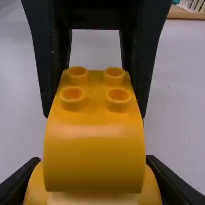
Input: Shift the hand to face the rounded yellow plastic brick at (93, 147): how much over and up or down in cm? Format: JSON Use signs: + is right and up.
Output: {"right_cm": -0.1, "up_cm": 3.7}
Input: Estimate the distance between the camera and the rounded yellow plastic brick at (93, 147). Give it in cm. Format: JSON
Output: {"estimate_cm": 5.3}
